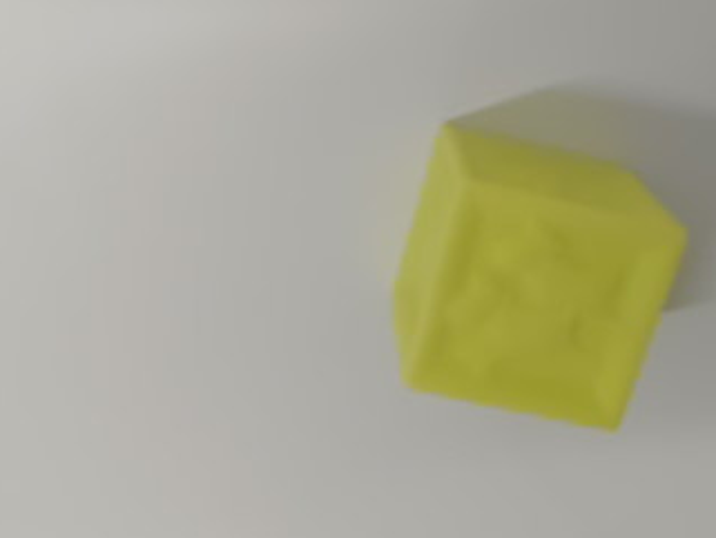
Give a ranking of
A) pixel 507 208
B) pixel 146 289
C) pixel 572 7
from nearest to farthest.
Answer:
1. pixel 507 208
2. pixel 572 7
3. pixel 146 289

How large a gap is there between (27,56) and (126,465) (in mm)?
128

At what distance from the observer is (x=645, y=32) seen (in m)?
0.301

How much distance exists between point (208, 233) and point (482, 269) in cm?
8.9

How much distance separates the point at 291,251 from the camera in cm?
32.2

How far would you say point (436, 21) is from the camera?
29.8 centimetres

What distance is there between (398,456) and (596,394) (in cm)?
8.8

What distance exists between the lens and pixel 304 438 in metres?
0.346

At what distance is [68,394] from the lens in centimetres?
33.8

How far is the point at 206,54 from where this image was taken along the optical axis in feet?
0.985

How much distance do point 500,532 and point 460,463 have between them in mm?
28

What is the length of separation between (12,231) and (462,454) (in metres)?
0.149

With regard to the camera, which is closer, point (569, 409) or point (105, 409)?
point (569, 409)

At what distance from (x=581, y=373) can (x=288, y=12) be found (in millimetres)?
119

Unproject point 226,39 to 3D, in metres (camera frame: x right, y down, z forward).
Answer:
(-0.035, -0.062, 0.299)

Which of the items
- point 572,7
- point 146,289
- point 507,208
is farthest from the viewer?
point 146,289

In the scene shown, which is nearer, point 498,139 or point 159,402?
point 498,139

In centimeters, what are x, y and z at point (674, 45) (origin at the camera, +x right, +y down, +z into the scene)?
(8.5, -6.0, 30.3)

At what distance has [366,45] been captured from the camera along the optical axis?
0.985ft

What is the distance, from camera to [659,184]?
318 millimetres

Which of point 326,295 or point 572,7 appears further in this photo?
point 326,295

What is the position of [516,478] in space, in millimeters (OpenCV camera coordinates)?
(48, 63, 353)

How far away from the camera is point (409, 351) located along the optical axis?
0.908 feet
